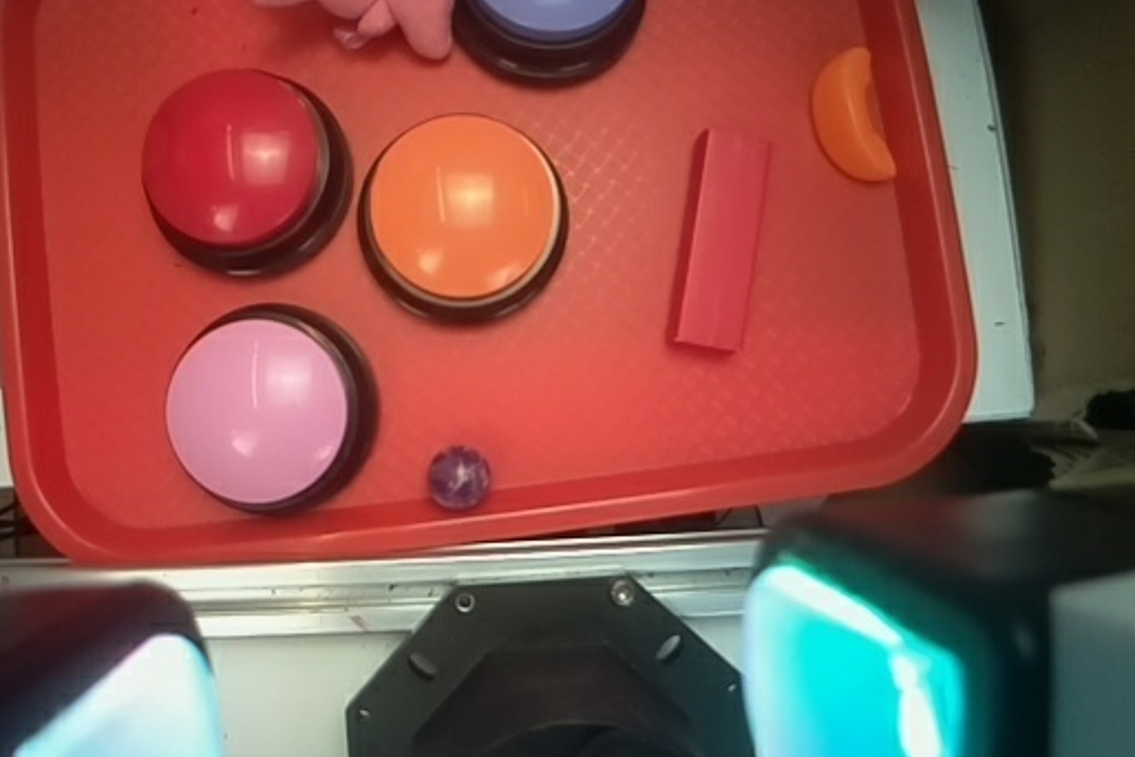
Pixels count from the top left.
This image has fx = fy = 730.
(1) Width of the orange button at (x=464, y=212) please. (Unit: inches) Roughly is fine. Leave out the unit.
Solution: 3
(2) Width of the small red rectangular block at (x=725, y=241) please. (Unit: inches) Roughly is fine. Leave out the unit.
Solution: 1
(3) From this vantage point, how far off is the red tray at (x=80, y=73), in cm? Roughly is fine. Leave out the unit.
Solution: 32
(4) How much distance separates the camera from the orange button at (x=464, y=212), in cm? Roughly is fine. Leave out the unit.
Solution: 28
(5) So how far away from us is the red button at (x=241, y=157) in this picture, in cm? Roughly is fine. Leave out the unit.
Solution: 28
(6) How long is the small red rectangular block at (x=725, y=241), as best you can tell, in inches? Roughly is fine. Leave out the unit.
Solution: 3
